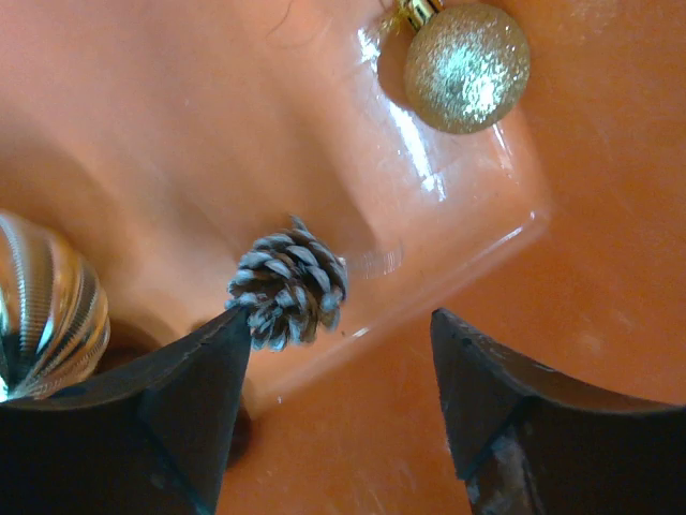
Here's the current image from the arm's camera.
Q1. In the camera image, which way does the gripper travel when it goes straight from the pine cone over to the gold ball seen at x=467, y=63: right or left?
A1. right

Q2. Sweeping across the picture rightward, which of the gold ball or the pine cone gets touched first?
A2. the pine cone

Q3. Reading the image from its top edge downward, does the gold ball come after the pine cone?
A3. no

